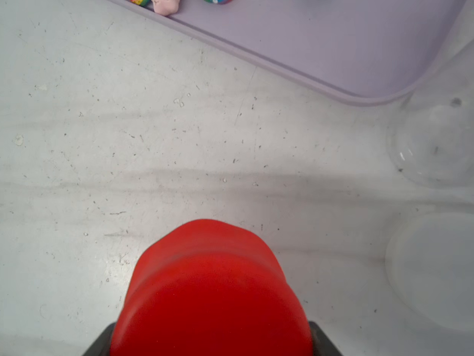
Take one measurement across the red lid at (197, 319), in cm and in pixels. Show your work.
Actual span ~ 5.5 cm
Edge pixels: (118, 319), (306, 319)
Apparent span = 306 - 118 = 188 px
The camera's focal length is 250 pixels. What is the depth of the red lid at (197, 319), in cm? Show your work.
Distance from the camera = focal length * actual span / apparent span = 250 * 5.5 / 188 = 7.3 cm
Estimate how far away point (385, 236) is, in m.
0.147
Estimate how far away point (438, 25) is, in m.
0.148
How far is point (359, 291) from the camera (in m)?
0.148
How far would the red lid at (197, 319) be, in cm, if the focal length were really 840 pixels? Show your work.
Distance from the camera = focal length * actual span / apparent span = 840 * 5.5 / 188 = 24.6 cm
